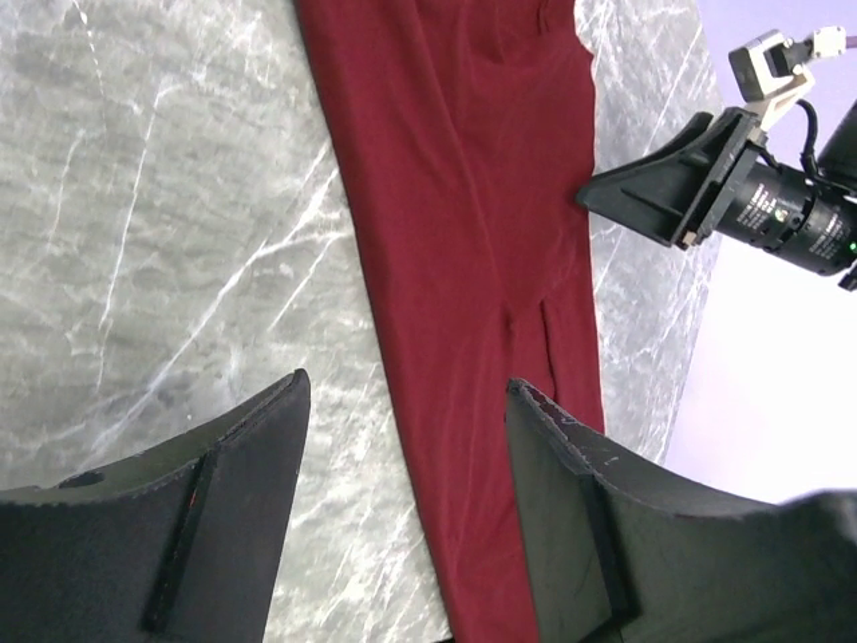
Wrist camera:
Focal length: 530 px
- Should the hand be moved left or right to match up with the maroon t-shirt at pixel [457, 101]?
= right
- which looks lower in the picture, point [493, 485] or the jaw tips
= point [493, 485]
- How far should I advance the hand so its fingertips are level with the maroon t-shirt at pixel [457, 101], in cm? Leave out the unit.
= 21.5
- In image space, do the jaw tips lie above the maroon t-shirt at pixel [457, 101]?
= no
